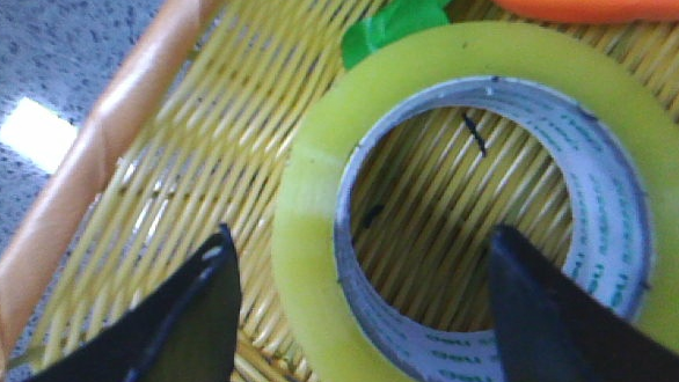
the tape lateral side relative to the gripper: right
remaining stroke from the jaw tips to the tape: 26 millimeters
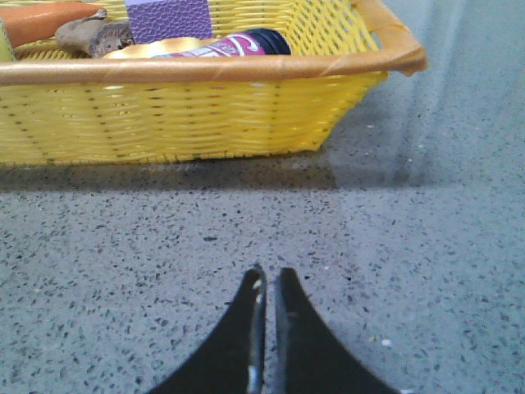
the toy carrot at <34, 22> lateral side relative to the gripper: left
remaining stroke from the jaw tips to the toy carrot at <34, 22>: 286 millimeters
